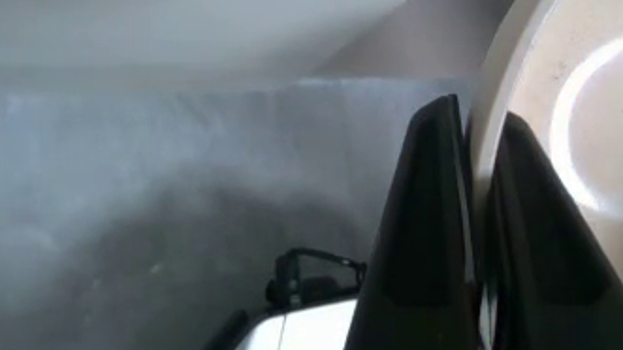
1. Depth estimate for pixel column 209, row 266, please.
approx. 784 mm
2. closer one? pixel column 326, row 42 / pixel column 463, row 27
pixel column 326, row 42
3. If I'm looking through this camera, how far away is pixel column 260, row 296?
approx. 801 mm
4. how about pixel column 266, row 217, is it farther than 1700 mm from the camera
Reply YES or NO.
NO
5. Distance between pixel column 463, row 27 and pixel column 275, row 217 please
approx. 347 mm
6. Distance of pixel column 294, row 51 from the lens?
approx. 530 mm
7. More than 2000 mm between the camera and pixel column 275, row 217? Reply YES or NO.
NO
